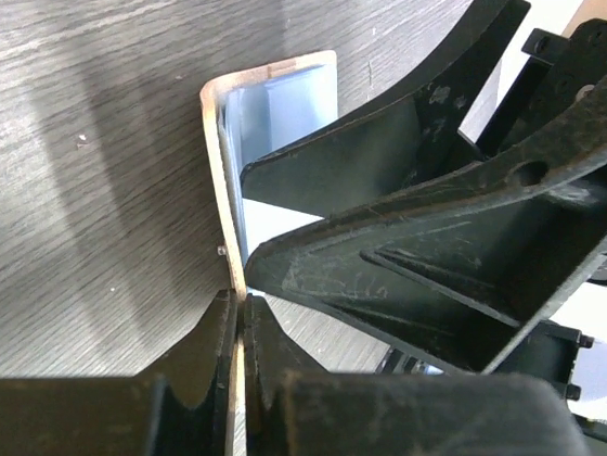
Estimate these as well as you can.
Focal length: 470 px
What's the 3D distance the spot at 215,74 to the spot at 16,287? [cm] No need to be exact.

11 cm.

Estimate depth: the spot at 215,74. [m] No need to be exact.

0.18 m.

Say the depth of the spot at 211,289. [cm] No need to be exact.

20 cm.

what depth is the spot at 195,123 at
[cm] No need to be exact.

18 cm.

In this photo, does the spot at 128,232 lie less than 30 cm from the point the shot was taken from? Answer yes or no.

Yes.

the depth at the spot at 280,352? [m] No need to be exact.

0.09 m.

